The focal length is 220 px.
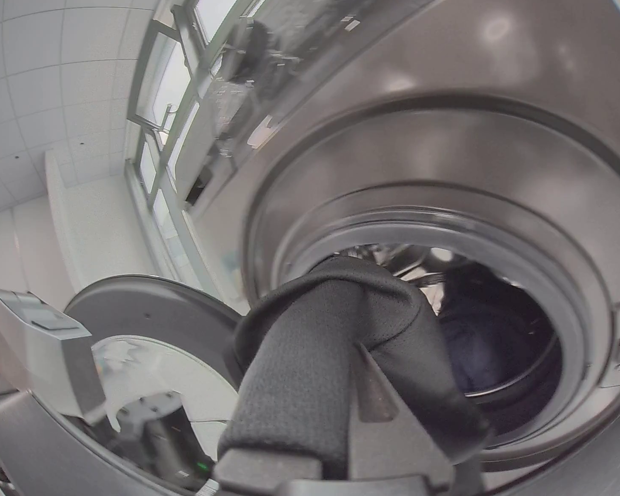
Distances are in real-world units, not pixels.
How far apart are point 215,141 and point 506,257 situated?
11.04 inches

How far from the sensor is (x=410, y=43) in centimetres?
8.0

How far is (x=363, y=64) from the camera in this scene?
0.101 meters

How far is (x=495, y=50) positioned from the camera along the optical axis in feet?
0.187

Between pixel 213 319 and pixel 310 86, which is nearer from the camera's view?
pixel 310 86

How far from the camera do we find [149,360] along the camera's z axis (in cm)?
26.1

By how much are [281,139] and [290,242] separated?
102mm

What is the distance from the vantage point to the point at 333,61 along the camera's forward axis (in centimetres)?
11.0

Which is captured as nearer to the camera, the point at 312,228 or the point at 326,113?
the point at 326,113

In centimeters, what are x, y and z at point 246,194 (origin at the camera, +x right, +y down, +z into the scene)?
(-7.0, -5.7, 23.1)

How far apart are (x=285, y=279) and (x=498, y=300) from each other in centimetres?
35.4

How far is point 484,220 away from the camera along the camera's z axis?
0.104m

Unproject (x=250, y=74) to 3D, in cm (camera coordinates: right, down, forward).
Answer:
(-5.4, -14.2, 14.8)

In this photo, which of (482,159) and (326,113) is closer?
(482,159)

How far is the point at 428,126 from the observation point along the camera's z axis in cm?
10.1

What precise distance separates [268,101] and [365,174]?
10.0 cm

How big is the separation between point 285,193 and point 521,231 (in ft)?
0.597

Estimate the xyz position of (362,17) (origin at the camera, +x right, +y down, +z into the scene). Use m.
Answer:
(0.028, -0.135, 0.085)

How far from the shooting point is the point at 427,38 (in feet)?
0.242

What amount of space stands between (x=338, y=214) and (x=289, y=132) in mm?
76

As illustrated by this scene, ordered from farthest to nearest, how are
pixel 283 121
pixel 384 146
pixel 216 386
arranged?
1. pixel 216 386
2. pixel 283 121
3. pixel 384 146

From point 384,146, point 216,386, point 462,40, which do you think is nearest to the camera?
point 462,40

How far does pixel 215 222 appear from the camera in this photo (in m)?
0.308
